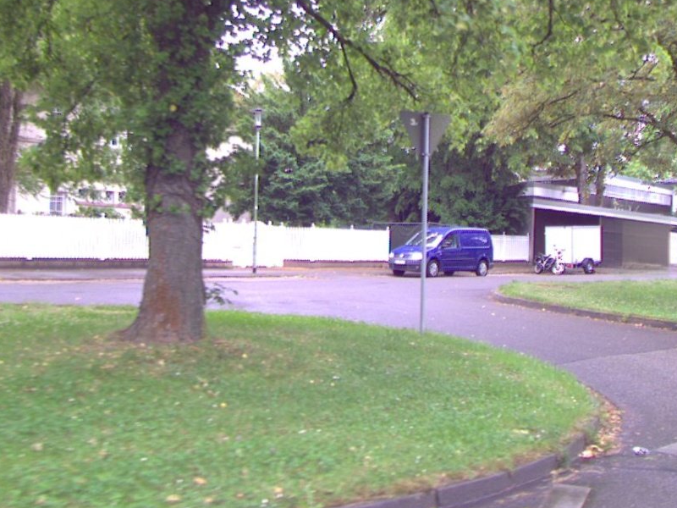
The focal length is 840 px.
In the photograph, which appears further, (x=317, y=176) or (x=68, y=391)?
(x=317, y=176)

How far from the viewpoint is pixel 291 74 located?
37.4 ft

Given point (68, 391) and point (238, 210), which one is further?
point (238, 210)

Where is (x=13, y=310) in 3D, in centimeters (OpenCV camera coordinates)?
(-469, 78, 1197)

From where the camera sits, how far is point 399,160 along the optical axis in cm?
4163

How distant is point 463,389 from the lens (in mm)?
7764

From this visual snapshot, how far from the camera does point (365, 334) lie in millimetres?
10990

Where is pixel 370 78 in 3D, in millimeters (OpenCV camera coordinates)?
(465, -2555, 12713)

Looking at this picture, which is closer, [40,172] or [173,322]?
[173,322]

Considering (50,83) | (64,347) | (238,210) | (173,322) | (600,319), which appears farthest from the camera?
(238,210)

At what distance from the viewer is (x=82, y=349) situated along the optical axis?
7920 millimetres

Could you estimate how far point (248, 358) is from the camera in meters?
8.16

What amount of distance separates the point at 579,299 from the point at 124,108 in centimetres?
1255

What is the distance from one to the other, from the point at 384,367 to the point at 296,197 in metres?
23.6

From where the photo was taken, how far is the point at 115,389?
270 inches

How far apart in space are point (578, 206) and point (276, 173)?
21.1 metres

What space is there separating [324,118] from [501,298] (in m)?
9.12

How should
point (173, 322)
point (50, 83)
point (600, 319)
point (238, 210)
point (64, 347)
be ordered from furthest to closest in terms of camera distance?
point (238, 210) > point (600, 319) > point (50, 83) > point (173, 322) > point (64, 347)

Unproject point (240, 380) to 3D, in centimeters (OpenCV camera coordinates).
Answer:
(-88, 109, 750)

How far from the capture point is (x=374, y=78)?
503 inches

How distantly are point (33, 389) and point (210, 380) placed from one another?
154cm

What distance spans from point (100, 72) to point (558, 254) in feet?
99.0

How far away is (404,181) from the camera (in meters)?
40.8
